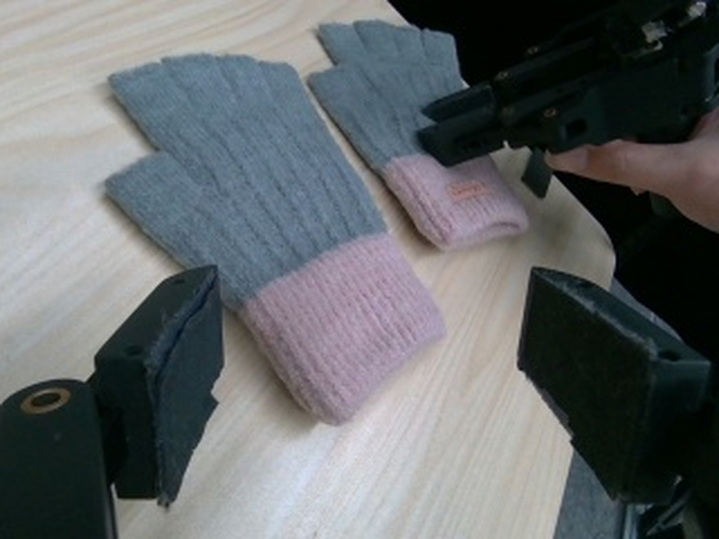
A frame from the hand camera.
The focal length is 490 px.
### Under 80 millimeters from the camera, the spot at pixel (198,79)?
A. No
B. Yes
A. No

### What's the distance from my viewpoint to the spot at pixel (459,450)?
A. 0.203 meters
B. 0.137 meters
A. 0.203 meters

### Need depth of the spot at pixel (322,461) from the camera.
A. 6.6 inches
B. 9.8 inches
A. 6.6 inches

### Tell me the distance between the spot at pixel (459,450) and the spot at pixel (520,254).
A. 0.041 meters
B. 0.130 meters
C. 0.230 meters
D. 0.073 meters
B. 0.130 meters

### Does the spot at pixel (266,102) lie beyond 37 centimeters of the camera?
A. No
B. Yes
A. No

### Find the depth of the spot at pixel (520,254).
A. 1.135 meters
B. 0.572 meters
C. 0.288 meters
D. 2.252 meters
C. 0.288 meters

